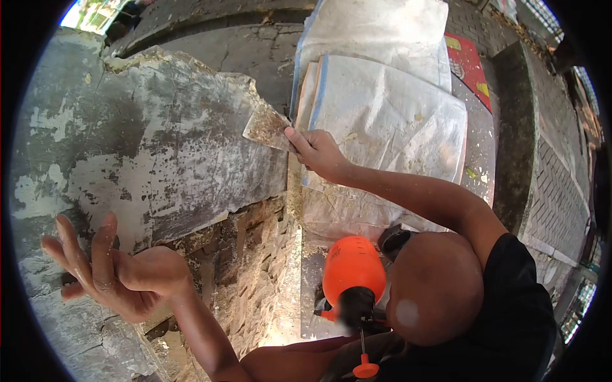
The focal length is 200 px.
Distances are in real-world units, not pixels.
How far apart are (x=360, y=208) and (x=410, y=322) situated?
0.412 meters

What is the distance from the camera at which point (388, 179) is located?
0.958ft

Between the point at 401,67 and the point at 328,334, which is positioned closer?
the point at 401,67

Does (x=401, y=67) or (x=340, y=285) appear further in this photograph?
(x=401, y=67)

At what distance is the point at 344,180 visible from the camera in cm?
33.3

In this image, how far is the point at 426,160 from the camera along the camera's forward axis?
45.4 cm

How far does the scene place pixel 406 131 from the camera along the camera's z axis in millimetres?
435

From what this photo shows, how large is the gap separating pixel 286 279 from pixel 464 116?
1.338 meters

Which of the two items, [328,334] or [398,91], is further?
[328,334]

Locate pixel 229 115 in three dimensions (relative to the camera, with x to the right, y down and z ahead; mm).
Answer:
(-105, -99, 228)

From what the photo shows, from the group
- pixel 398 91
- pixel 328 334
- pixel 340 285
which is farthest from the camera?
pixel 328 334

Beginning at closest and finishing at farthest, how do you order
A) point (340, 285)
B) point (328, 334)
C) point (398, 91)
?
point (340, 285) < point (398, 91) < point (328, 334)

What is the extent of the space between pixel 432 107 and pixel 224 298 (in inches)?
27.58

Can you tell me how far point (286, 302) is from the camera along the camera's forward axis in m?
1.285

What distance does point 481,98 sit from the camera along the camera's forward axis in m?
0.404

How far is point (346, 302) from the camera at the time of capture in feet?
0.973

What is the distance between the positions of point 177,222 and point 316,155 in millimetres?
238

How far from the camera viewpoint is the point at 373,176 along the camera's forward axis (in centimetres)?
30.6

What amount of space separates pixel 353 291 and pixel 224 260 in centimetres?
26.0

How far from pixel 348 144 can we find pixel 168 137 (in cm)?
41.8

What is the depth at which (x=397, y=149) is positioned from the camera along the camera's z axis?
0.454 metres

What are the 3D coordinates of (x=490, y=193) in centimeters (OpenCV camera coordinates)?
(58.8, 0.7, 43.4)

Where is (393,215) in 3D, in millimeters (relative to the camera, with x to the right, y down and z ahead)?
(230, 66, 506)
